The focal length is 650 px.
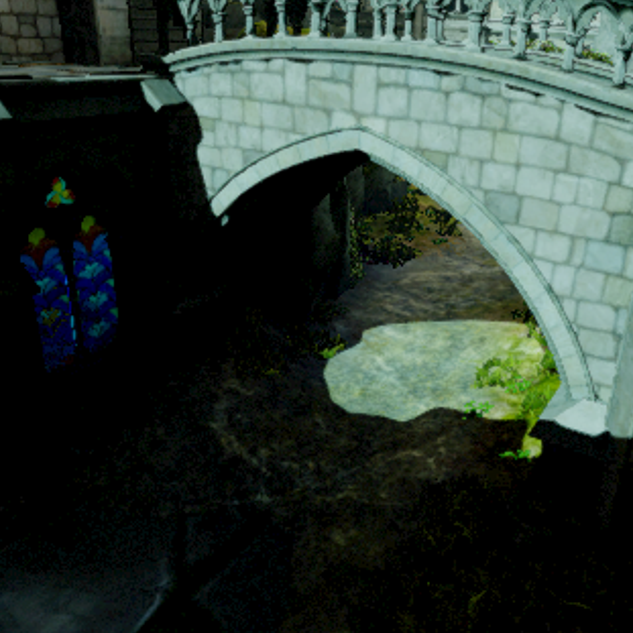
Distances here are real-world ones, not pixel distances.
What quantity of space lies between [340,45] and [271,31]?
5.36 metres

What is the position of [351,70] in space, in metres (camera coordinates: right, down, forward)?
(0.58, -3.77, 9.83)

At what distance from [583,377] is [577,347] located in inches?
20.0

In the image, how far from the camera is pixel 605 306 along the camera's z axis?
8714 mm

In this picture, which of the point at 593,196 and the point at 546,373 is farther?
the point at 546,373

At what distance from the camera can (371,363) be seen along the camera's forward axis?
48.9ft

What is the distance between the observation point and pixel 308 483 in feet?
37.6

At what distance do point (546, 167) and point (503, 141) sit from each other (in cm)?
71

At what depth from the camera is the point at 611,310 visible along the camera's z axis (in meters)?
8.68

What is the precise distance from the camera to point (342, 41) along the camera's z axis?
377 inches

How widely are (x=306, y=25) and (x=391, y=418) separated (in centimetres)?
1241

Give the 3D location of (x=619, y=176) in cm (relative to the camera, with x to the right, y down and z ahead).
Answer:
(397, -183, 804)

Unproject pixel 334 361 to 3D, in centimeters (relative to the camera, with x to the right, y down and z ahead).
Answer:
(51, 100, 1495)

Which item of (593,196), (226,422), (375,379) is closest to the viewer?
(593,196)

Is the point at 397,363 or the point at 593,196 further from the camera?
the point at 397,363

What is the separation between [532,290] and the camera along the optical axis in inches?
365

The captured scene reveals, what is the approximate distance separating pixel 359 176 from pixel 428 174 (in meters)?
9.70

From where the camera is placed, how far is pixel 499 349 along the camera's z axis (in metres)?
14.6

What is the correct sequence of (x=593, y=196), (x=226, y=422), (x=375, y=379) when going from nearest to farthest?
(x=593, y=196) < (x=226, y=422) < (x=375, y=379)

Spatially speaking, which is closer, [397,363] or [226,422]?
[226,422]

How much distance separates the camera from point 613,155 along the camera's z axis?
8005mm

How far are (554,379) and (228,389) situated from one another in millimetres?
6539

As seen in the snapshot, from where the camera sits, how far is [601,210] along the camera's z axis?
8325 millimetres
